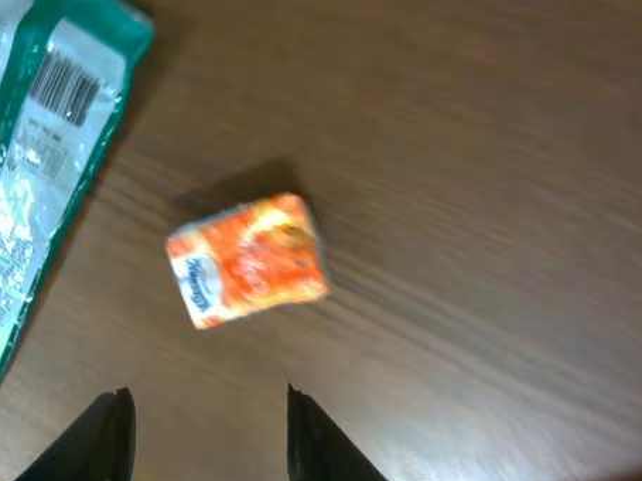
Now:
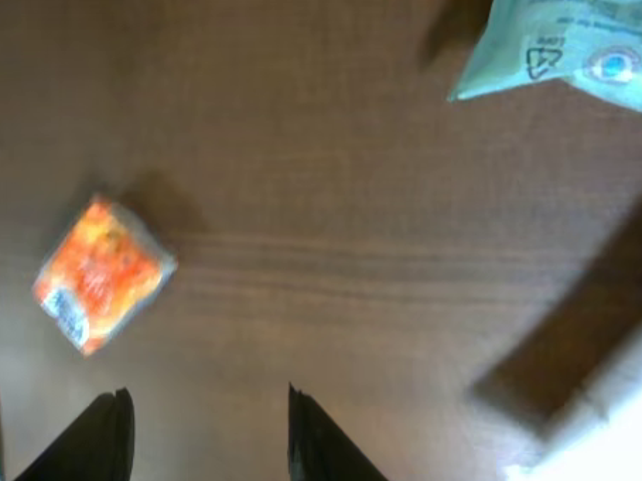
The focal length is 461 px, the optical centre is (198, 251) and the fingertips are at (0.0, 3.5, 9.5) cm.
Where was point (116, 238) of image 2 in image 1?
[300, 238]
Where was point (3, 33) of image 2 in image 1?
out of view
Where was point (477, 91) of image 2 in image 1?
out of view
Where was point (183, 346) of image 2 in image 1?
[288, 355]
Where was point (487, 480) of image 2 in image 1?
out of view
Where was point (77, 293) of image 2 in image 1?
[222, 267]
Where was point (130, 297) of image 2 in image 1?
[281, 297]
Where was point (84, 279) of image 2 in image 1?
[239, 258]
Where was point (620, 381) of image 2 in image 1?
out of view
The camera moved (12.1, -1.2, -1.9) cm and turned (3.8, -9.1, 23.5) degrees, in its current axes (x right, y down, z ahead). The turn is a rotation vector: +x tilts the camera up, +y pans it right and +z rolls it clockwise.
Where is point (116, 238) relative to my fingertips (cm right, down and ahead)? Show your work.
Same point in image 1: (300, 238)
Lens distortion: small
Corrected for the turn = (300, 238) rotated by (-3.8, 9.1, -23.5) degrees = (370, 211)
Disparity in x = 370 - 116 = 254 px
Pixels from centre = 370 - 198 = 172 px
Depth = (focal length * move right - pixels from centre * move ahead) / disparity = (461 * 12.1 - 172 * (-1.9)) / 254 = (5578.1 - (-326.8)) / 254 = 5904.9 / 254 = 23.2 cm
Right of the camera = (x - centre x) * depth / focal length = (116 - 198) * 23.2 / 461 = -4.1 cm
Down from the camera = (y - centre y) * depth / focal length = (238 - 251) * 23.2 / 461 = -0.7 cm
Offset = (right, down, depth) - fingertips = (-4.1, -0.7, 23.2) - (0.0, 3.5, 9.5) = (-4.1, -4.2, 13.7) cm
Between the fingers? no
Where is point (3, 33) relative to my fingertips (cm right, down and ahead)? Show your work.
Same point in image 1: out of view, so can't triangulate
Depth: about 25.0 cm
Right of the camera: about -10.7 cm
Down from the camera: about -12.0 cm
Offset = (right, down, depth) - fingertips = (-10.7, -12.0, 25.0) - (0.0, 3.5, 9.5) = (-10.7, -15.5, 15.5) cm
Between the fingers? no
